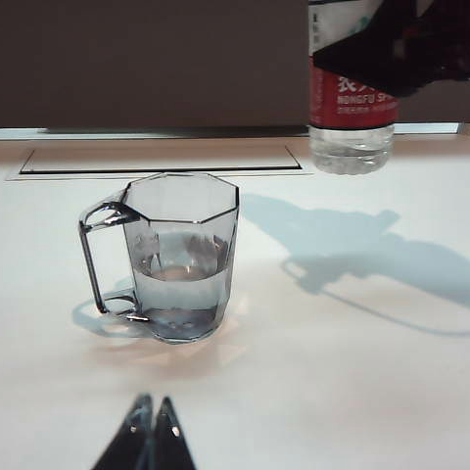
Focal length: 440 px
How far the fingers are from the mug @ (182,256)?
~7 inches
